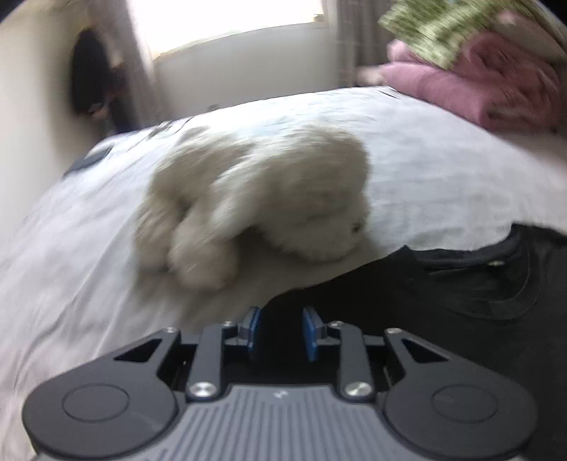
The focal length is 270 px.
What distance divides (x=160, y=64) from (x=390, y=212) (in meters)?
2.279

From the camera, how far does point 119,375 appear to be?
0.061 metres

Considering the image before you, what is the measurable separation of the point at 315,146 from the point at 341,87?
1990mm

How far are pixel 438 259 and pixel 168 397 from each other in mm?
243

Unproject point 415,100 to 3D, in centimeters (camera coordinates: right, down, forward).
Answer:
(48.6, -53.6, 75.4)

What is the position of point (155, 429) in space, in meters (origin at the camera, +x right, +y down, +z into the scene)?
(-0.028, 0.041, 0.044)

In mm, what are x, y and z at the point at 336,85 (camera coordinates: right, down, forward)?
(447, -1322, 1808)

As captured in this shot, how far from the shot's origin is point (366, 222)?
0.873 ft

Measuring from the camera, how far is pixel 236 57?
1.663 meters

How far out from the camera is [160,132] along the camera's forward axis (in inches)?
36.57

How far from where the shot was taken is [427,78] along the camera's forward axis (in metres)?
0.639

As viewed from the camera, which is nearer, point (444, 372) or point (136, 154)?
point (444, 372)

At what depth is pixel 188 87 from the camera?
177.9 cm

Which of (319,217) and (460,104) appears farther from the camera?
(460,104)

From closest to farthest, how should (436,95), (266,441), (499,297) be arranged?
(266,441), (499,297), (436,95)

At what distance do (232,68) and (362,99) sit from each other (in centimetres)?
145.3

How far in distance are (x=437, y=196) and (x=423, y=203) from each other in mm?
30

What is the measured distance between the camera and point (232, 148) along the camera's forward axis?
263mm

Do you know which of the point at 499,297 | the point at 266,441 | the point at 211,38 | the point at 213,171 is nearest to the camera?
the point at 266,441

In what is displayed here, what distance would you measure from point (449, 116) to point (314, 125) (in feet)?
2.099

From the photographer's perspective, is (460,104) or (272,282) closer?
(272,282)

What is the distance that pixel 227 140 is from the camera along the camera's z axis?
0.277 meters

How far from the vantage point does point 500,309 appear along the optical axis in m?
0.162
